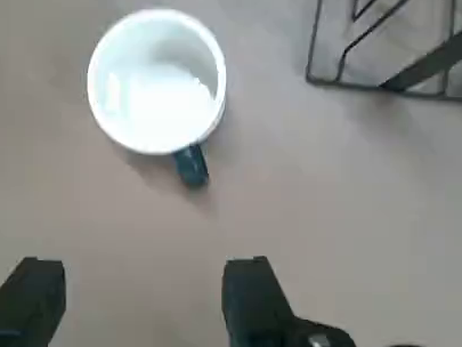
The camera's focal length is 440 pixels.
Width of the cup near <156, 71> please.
9.5cm.

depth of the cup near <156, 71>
38.1cm.

